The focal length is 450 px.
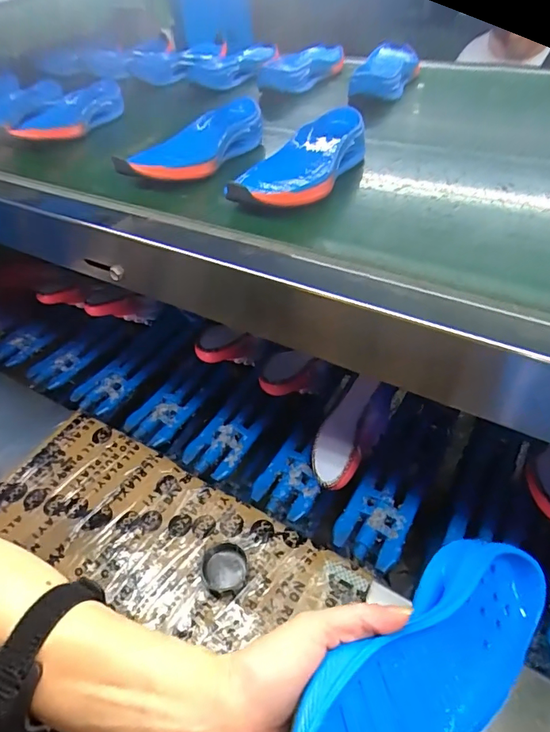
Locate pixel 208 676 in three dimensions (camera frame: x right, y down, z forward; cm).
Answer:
(-3.3, 15.4, 22.5)

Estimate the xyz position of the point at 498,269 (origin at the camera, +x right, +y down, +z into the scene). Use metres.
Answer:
(0.192, -0.083, 0.391)

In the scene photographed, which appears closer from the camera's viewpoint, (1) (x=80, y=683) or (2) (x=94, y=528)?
(1) (x=80, y=683)

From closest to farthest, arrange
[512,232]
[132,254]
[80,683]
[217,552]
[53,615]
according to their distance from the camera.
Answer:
[80,683] → [53,615] → [512,232] → [132,254] → [217,552]

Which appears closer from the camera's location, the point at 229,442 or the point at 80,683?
the point at 80,683

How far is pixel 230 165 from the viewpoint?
0.598 m

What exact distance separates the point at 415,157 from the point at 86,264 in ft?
1.357

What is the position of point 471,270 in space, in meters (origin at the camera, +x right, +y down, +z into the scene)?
(0.170, -0.083, 0.393)

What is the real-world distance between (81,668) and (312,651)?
12.0 centimetres

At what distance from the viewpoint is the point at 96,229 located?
48.1 cm

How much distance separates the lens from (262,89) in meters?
0.752

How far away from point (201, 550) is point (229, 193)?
1.473 ft

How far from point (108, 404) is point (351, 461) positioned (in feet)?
1.535

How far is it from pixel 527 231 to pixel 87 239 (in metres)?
0.450

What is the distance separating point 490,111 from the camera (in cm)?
55.3

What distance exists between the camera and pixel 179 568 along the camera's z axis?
0.593m

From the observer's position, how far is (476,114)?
22.68 inches

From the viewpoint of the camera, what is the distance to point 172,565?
0.599 m

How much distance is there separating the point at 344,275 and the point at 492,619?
27.4 centimetres

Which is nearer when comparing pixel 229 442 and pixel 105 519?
pixel 105 519

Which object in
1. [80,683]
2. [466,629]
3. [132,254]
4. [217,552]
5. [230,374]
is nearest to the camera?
[80,683]

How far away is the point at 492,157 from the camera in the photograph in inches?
21.09

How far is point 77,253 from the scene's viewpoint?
536 millimetres
